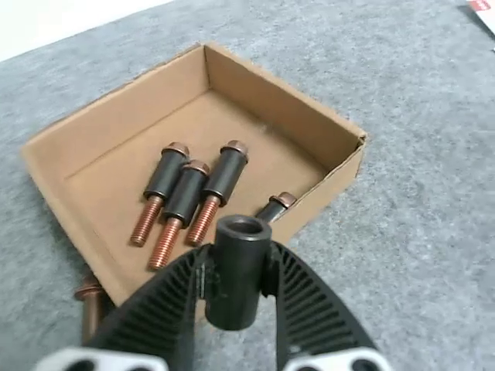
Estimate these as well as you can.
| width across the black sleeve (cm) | 2.2 |
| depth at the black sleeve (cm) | 11.8 |
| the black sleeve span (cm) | 4.0 |
